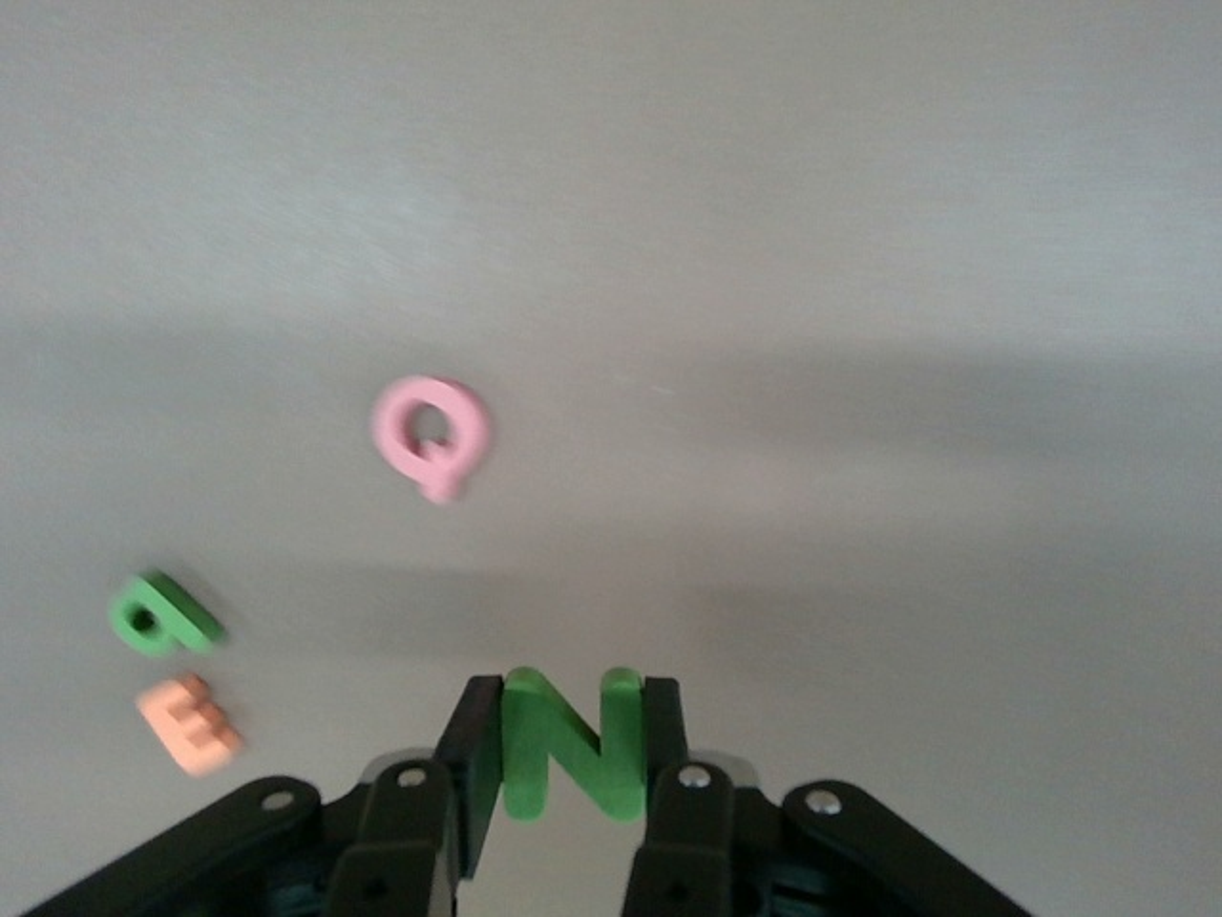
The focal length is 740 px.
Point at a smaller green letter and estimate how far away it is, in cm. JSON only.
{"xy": [161, 612], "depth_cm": 25.1}
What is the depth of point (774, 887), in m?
0.106
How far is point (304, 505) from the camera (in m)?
0.248
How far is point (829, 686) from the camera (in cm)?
25.1
